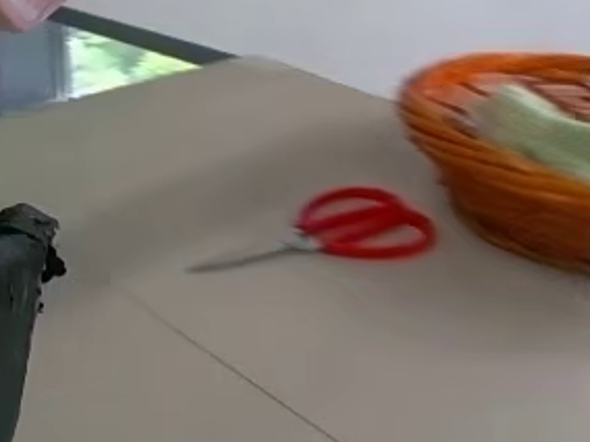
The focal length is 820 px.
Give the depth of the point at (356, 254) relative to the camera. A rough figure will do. About 18 in.
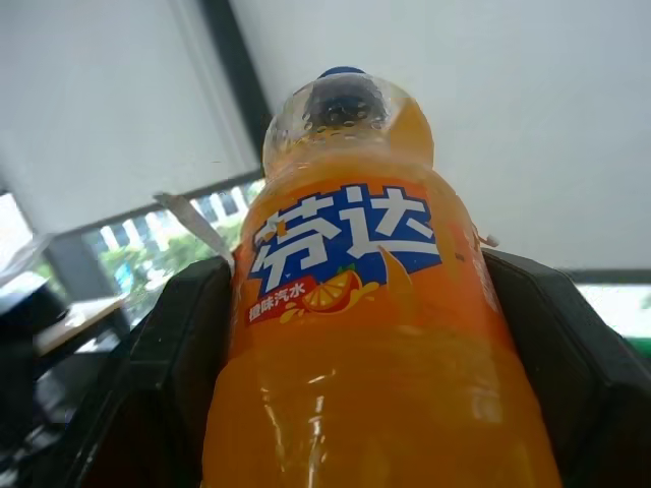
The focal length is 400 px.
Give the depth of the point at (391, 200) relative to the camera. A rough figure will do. About 3 in.
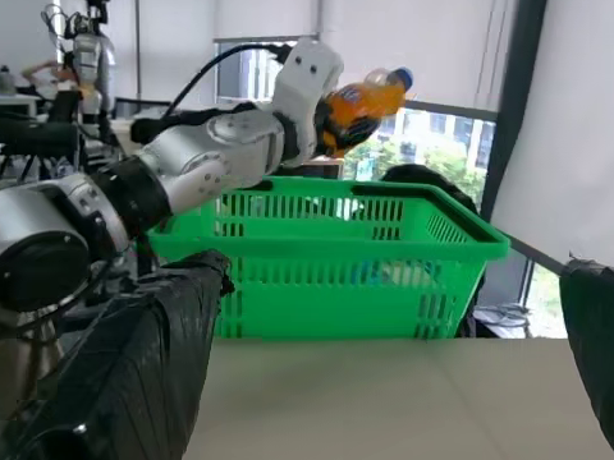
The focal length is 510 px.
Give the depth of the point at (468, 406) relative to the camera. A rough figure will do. About 18 in.
